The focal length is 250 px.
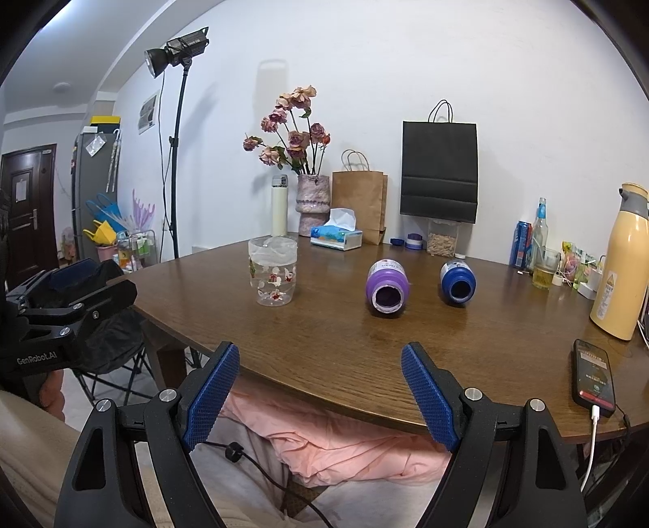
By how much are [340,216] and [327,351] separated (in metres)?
0.591

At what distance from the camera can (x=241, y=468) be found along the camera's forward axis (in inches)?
9.58

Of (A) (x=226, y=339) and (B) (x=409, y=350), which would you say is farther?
(A) (x=226, y=339)

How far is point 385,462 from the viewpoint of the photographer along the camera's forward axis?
20.4 cm

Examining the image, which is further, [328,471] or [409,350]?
[328,471]

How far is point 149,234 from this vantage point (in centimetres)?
155.6

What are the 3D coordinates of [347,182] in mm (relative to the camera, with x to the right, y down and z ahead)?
(102, -339, 882)

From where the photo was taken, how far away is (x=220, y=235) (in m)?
1.307

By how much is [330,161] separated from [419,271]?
0.611 meters

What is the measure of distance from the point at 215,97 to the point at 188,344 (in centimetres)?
145.3

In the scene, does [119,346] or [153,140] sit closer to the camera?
[119,346]

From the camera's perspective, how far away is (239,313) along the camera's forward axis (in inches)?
13.00

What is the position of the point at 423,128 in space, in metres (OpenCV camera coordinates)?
(0.330, -0.464, 0.651)

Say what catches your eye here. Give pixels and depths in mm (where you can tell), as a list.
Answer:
- blue cup [457,281]: 355 mm
- phone [592,377]
- clear glass cup [272,271]
- purple cup [386,287]: 336 mm
- yellow thermos [622,264]

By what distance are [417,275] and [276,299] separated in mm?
336

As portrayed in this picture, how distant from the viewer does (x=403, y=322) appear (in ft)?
1.054

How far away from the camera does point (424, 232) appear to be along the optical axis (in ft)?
2.809

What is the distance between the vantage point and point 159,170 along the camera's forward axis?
1.443m
